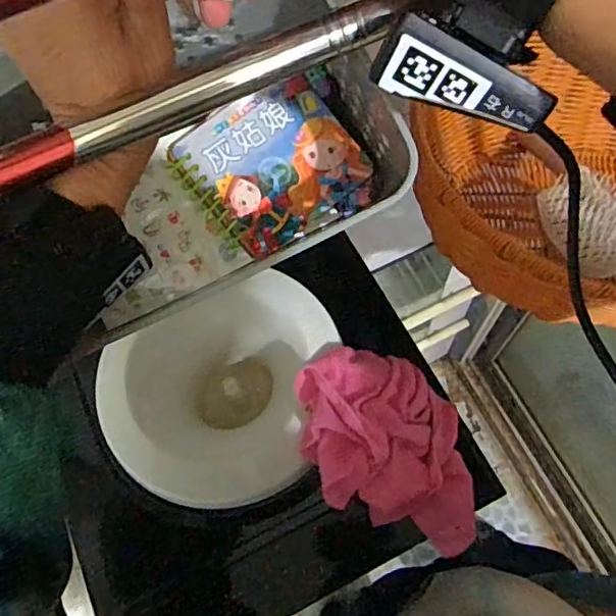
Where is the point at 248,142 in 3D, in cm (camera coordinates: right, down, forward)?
(-3.9, -10.8, 37.0)

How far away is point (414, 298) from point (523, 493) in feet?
2.209

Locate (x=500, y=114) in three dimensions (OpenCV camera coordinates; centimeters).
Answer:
(7.6, -7.6, 22.3)

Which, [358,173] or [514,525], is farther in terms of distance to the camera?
[514,525]

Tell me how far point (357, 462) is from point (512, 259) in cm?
16.9

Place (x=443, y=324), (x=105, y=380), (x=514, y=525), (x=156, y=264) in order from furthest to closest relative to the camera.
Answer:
1. (x=514, y=525)
2. (x=443, y=324)
3. (x=105, y=380)
4. (x=156, y=264)

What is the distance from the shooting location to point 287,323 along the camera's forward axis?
441mm

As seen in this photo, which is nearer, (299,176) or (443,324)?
(299,176)

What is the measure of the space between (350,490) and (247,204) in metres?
0.197

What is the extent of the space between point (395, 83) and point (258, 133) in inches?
6.35

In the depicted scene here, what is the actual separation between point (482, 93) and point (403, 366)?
0.242 meters

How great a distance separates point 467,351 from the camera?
1432 millimetres

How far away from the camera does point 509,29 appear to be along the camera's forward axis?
0.207m

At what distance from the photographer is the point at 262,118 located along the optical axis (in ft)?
1.220

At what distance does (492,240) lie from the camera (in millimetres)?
381

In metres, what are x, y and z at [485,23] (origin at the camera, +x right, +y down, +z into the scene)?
(0.065, -0.104, 0.208)

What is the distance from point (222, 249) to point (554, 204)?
249 millimetres

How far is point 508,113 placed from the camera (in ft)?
0.729

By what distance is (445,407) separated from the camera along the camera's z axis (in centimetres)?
42.2

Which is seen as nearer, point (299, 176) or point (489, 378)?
point (299, 176)

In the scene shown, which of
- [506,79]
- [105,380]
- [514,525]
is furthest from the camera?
[514,525]

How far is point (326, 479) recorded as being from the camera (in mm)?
372

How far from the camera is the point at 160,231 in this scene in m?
0.368
